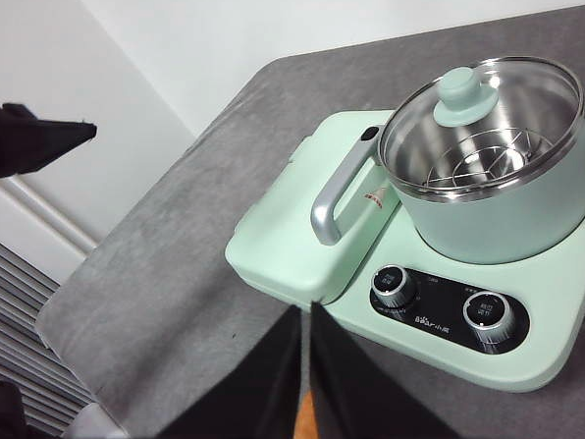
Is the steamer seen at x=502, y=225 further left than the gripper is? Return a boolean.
false
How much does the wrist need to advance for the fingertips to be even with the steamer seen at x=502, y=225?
20.4 centimeters
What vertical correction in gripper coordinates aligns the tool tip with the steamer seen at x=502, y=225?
5.8 centimeters down
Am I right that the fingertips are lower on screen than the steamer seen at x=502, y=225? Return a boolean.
true
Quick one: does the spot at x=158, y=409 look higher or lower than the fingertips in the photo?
lower
